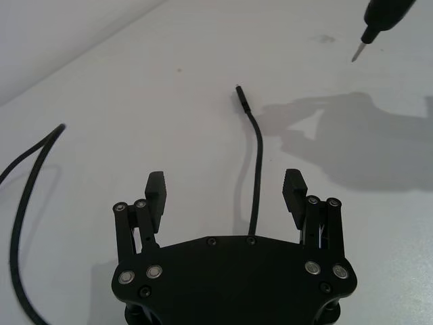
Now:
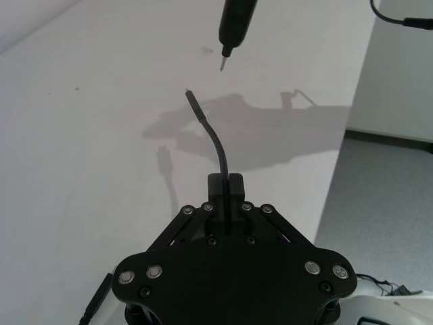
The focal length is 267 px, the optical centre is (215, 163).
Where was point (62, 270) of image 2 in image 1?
hidden
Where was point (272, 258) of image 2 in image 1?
on the gripper
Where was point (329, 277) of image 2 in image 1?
on the gripper
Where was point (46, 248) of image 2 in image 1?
hidden
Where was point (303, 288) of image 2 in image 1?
on the gripper
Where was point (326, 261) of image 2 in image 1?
on the gripper
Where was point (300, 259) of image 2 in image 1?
on the gripper
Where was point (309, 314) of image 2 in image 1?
on the gripper
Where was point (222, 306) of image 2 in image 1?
on the gripper
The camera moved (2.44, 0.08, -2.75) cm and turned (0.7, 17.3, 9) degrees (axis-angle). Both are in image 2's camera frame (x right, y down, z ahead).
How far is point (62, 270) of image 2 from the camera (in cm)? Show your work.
Match in image 1: hidden, so can't triangulate
Depth by eye: about 24.9 cm
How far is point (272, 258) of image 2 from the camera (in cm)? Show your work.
Match in image 1: it moves with the camera, so can't triangulate
Depth by eye: about 9.8 cm
